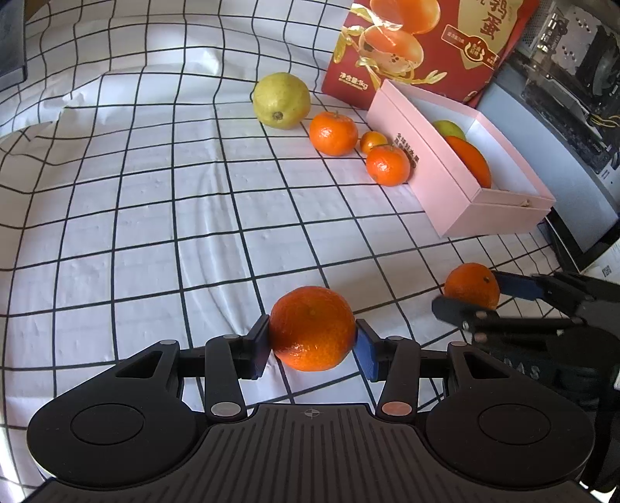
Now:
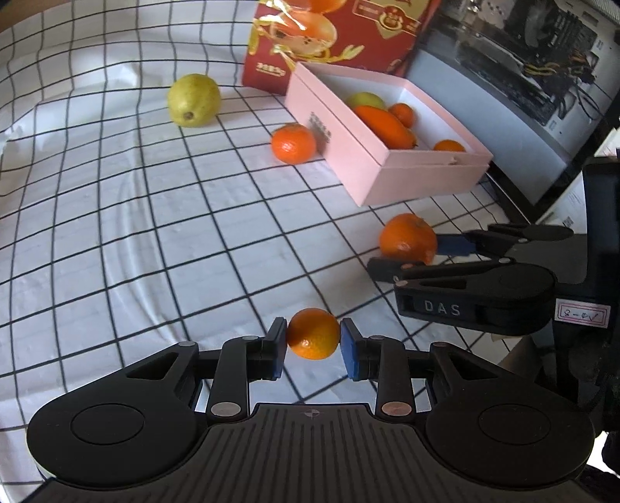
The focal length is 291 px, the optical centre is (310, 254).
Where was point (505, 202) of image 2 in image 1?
[558, 247]
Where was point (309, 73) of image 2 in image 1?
[398, 92]
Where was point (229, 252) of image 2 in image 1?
[322, 268]
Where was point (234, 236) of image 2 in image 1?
[326, 252]
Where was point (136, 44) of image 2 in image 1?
[219, 30]
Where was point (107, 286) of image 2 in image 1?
[182, 288]
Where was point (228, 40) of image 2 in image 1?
[311, 44]
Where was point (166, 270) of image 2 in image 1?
[253, 279]
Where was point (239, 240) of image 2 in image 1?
[331, 257]
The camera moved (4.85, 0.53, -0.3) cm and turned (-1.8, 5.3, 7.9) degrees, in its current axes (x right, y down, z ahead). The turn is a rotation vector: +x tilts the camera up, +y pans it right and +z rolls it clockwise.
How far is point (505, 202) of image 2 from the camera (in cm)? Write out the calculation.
In image 1: (558, 247)
Lens distortion: too large to triangulate
Depth ~ 34.1 cm
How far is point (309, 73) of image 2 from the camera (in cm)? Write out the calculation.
In image 1: (398, 92)
Lens distortion: too large to triangulate
Depth ~ 28.3 cm
